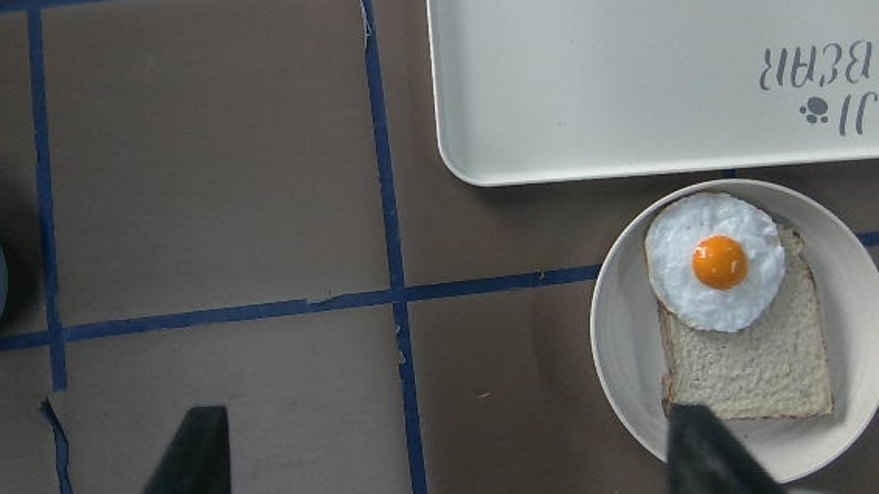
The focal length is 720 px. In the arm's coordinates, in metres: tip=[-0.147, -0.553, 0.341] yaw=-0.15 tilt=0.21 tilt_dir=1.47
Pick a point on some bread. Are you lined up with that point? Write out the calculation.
Bread: at (763, 372)
Spot straight below the gripper: (411, 297)
Offset right in the image ≈ 0.232 m
Offset up in the image ≈ -0.051 m
Image right, in the arm's axes = (cos(yaw), sin(yaw)) = (cos(-0.15), sin(-0.15)) = (0.989, -0.149)
Image up, in the arm's axes = (-sin(yaw), cos(yaw)) = (0.149, 0.989)
Move = offset right × image right + offset up × image up = 0.232 × (0.989, -0.149) + (-0.051) × (0.149, 0.989) = (0.222, -0.085) m
New position = tip + move = (-0.147, -0.553) + (0.222, -0.085) = (0.075, -0.638) m
Length of the move = √(0.222² + (-0.085)²) = 0.238 m
Lined up (within 0.02 m)? 0.238 ≥ 0.02, so no
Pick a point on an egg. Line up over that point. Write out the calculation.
Egg: at (715, 255)
Spot straight below the gripper: (411, 297)
Offset right in the image ≈ 0.197 m
Offset up in the image ≈ 0.027 m
Image right, in the arm's axes = (cos(yaw), sin(yaw)) = (cos(-0.15), sin(-0.15)) = (0.989, -0.149)
Image up, in the arm's axes = (-sin(yaw), cos(yaw)) = (0.149, 0.989)
Move = offset right × image right + offset up × image up = 0.197 × (0.989, -0.149) + 0.027 × (0.149, 0.989) = (0.199, -0.003) m
New position = tip + move = (-0.147, -0.553) + (0.199, -0.003) = (0.052, -0.556) m
Length of the move = √(0.199² + (-0.003)²) = 0.199 m
Lined up before moving (within 0.02 m)? 0.199 ≥ 0.02, so no
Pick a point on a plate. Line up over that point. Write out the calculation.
Plate: at (791, 449)
Spot straight below the gripper: (411, 297)
Offset right in the image ≈ 0.250 m
Offset up in the image ≈ -0.103 m
Image right, in the arm's axes = (cos(yaw), sin(yaw)) = (cos(-0.15), sin(-0.15)) = (0.989, -0.149)
Image up, in the arm's axes = (-sin(yaw), cos(yaw)) = (0.149, 0.989)
Move = offset right × image right + offset up × image up = 0.250 × (0.989, -0.149) + (-0.103) × (0.149, 0.989) = (0.232, -0.139) m
New position = tip + move = (-0.147, -0.553) + (0.232, -0.139) = (0.085, -0.692) m
Length of the move = √(0.232² + (-0.139)²) = 0.270 m
Lined up before moving (within 0.02 m)? 0.270 ≥ 0.02, so no
